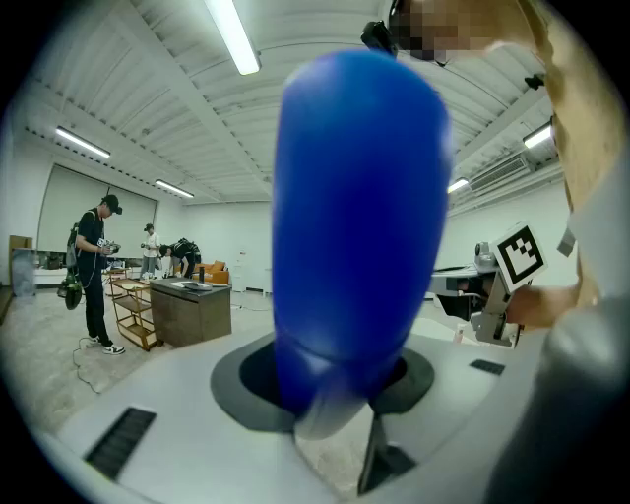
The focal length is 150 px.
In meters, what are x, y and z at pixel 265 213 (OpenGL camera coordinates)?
(-1.569, 1.074, -4.235)

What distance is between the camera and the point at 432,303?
10.982 feet

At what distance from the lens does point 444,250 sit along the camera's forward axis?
366.5 cm

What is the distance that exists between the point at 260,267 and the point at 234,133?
3.32 metres

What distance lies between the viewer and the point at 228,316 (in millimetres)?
1382

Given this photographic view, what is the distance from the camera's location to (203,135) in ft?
5.35

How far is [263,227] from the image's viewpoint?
165.50 inches

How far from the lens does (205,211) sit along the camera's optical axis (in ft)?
13.98

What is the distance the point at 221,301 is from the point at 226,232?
143.24 inches

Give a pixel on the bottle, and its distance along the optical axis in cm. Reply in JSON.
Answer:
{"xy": [359, 218], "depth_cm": 4.9}

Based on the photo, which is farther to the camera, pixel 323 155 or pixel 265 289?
pixel 265 289

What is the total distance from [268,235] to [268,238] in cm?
8.7

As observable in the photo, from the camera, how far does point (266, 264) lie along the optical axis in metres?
4.12

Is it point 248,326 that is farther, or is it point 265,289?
point 265,289

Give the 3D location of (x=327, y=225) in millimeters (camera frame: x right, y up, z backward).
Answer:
(3, 8, -51)

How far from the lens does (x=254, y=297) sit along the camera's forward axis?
134.53 inches

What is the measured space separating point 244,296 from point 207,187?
3.22 metres

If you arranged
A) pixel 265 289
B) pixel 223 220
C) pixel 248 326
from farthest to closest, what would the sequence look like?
pixel 223 220 > pixel 265 289 > pixel 248 326
